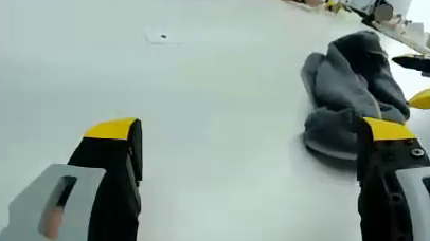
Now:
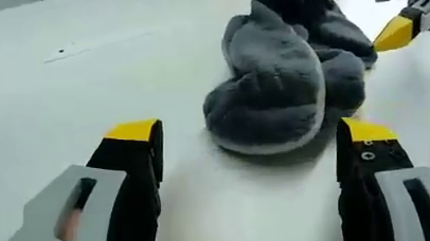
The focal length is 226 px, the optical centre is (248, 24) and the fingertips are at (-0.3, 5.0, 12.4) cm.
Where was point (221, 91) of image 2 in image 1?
[323, 114]
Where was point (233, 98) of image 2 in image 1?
[333, 121]
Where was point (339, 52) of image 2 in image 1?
[391, 107]
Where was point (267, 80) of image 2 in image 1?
[355, 116]
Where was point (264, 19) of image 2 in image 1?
[339, 63]
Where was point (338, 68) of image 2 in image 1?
[389, 118]
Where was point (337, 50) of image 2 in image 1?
[390, 105]
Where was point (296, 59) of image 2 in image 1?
[366, 105]
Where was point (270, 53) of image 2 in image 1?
[352, 96]
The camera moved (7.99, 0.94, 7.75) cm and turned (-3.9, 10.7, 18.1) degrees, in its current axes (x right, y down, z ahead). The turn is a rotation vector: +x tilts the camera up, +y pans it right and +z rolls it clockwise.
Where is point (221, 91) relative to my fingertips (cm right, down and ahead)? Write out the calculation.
In image 1: (323, 114)
Lens distortion: too large to triangulate
Estimated depth ≈ 15.7 cm
Right of the camera = (x − centre x) × depth / focal length = (221 − 248) × 15.7 / 226 = -1.9 cm
Down from the camera = (y − centre y) × depth / focal length = (91 − 24) × 15.7 / 226 = 4.7 cm
From the fingertips = (right, down, depth) − fingertips = (-1.9, 4.7, 15.7) − (-0.3, 5.0, 12.4) = (-1.6, -0.3, 3.3) cm
Between the fingers? no
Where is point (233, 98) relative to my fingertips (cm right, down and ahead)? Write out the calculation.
In image 1: (333, 121)
Lens distortion: too large to triangulate
Estimated depth ≈ 14.1 cm
Right of the camera ≈ -0.9 cm
Down from the camera ≈ 4.9 cm
From the fingertips = (right, down, depth) − fingertips = (-0.9, 4.9, 14.1) − (-0.3, 5.0, 12.4) = (-0.6, -0.1, 1.7) cm
Between the fingers? no
